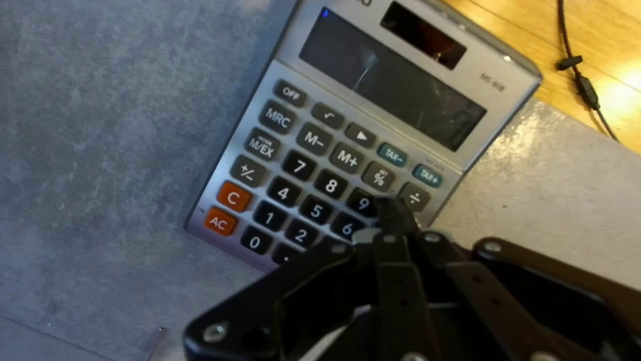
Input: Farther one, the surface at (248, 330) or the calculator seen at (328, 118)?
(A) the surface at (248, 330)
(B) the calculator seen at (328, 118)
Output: (B) the calculator seen at (328, 118)
